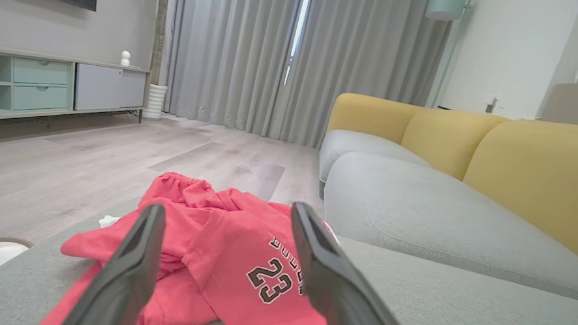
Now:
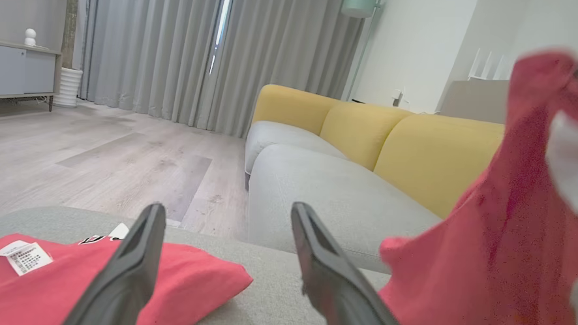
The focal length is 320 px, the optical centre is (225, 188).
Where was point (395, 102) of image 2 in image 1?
[488, 108]
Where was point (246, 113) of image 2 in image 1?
[321, 123]
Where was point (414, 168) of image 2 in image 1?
[509, 177]
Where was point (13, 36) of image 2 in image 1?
[112, 57]
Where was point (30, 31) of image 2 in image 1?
[125, 53]
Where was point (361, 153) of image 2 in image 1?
[448, 162]
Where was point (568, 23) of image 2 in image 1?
out of view
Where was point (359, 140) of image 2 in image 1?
[445, 149]
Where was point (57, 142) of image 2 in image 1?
[147, 150]
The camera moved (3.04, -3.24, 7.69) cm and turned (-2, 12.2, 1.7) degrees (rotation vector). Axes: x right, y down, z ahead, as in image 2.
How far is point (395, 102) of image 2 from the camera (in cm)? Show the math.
In image 1: (488, 108)
Lens distortion: too large to triangulate
Depth ≈ 221.3 cm
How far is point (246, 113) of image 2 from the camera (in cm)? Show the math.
In image 1: (321, 123)
Lens distortion: small
With the camera's turn undone = (321, 123) rotated by (2, -12.2, -1.7) degrees = (249, 112)
Parallax in x = 249 - 246 = 3 px, too small to triangulate
Depth ≈ 360.1 cm
